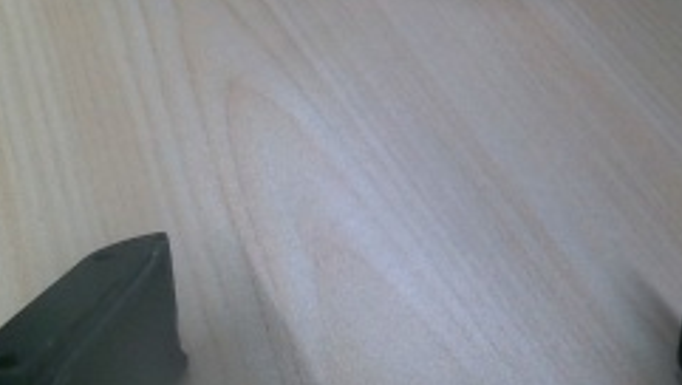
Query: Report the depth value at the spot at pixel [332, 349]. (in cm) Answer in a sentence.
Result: It's about 10.1 centimeters away.
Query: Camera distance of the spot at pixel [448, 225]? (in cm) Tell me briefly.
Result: 11.2 centimeters or so.
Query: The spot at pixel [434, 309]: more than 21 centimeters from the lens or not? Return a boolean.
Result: False
